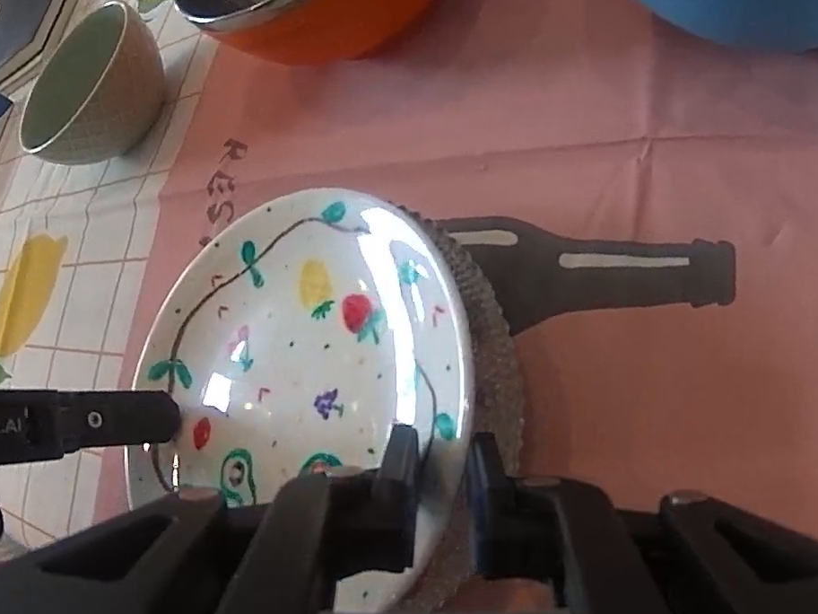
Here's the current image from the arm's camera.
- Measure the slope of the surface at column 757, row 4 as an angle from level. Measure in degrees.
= 78
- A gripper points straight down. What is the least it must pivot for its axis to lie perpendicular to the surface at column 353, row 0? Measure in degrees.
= 78
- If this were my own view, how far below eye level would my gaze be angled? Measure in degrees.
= 55
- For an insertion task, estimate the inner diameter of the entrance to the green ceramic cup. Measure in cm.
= 9
